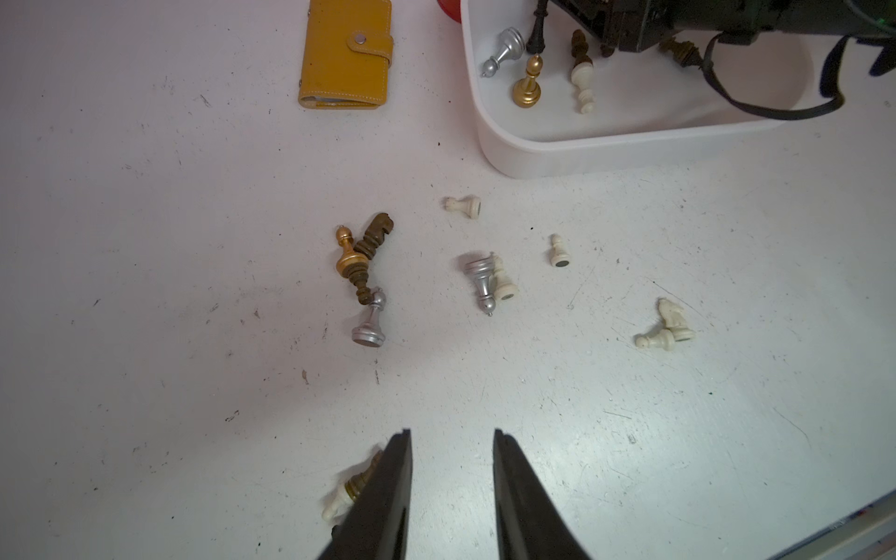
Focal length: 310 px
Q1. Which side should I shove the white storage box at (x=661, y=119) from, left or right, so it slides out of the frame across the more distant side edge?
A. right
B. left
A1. A

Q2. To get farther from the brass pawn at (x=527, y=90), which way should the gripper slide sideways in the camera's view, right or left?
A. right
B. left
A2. B

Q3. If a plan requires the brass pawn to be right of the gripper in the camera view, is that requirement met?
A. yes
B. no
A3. A

